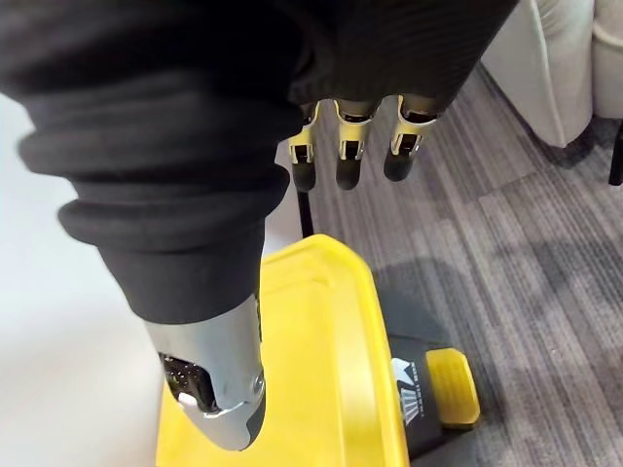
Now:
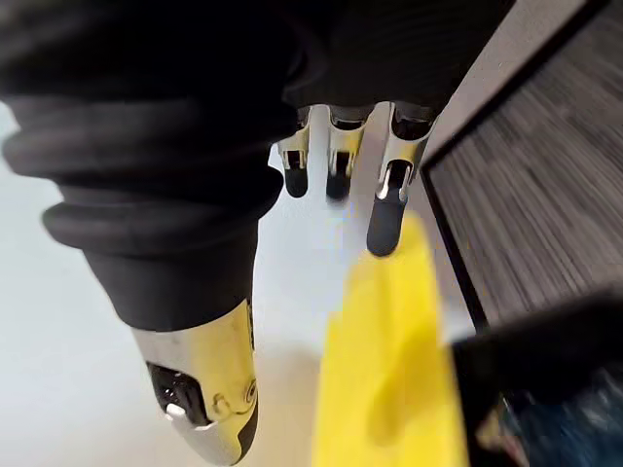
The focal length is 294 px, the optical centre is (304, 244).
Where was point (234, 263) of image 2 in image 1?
on the gripper
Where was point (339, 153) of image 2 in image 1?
on the gripper
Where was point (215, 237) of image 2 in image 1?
on the gripper
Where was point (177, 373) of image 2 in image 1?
on the gripper
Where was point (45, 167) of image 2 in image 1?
on the gripper
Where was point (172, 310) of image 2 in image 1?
on the gripper
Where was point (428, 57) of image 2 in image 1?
on the gripper
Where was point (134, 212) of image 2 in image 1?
on the gripper
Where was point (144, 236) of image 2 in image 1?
on the gripper
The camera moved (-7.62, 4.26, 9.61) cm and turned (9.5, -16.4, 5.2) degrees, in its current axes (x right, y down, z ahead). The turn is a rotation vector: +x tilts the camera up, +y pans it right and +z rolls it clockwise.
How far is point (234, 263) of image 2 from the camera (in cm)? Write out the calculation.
Same point in image 1: it moves with the camera, so can't triangulate
Estimated depth ≈ 5.8 cm
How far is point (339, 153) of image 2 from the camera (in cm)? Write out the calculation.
Same point in image 1: it moves with the camera, so can't triangulate
Estimated depth ≈ 14.7 cm
